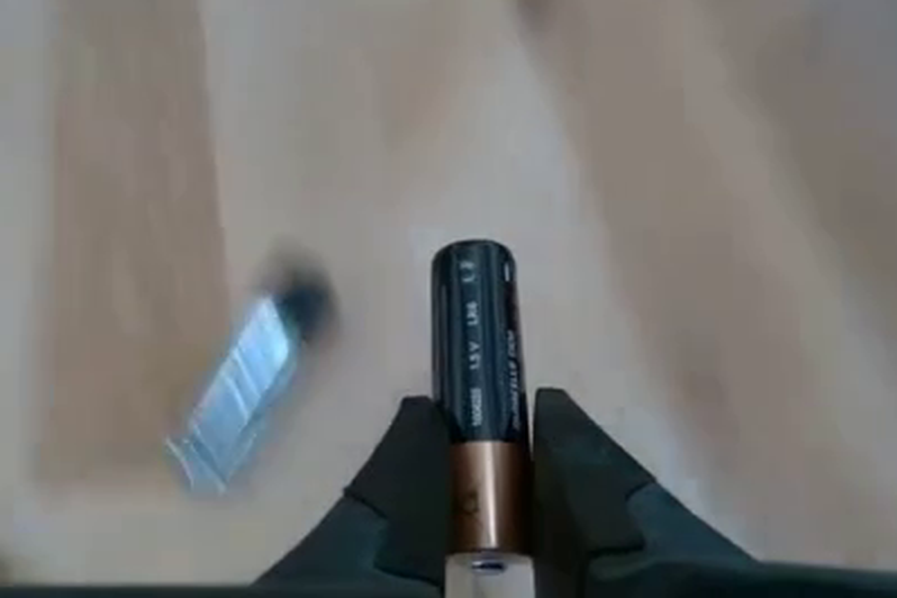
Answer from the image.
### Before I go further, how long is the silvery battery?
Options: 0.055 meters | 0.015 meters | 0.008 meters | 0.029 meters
0.055 meters

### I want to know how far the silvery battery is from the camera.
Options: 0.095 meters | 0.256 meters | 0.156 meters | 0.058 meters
0.156 meters

